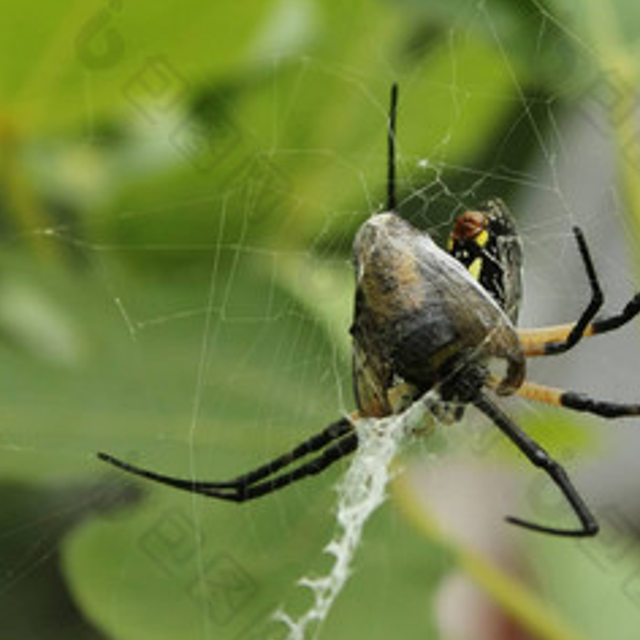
### Range to the spider at pixel (462, 340)? (in centimetres) Number only.
26.8

### What is the distance between the camera and the green leaf at pixel (248, 581)? (in centimetres) Number only.
27.3

